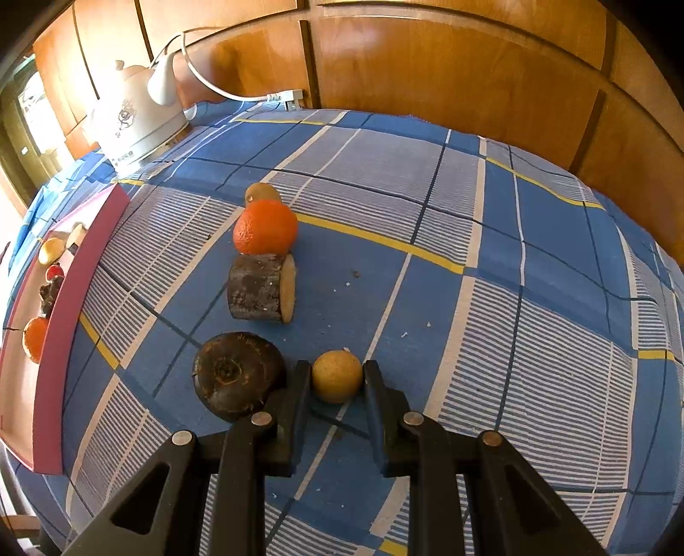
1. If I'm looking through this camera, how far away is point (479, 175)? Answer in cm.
20
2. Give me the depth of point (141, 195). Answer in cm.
22
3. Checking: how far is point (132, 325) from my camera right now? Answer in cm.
14
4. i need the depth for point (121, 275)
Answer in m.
0.16
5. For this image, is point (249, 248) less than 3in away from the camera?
No
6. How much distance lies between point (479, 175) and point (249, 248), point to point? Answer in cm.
21
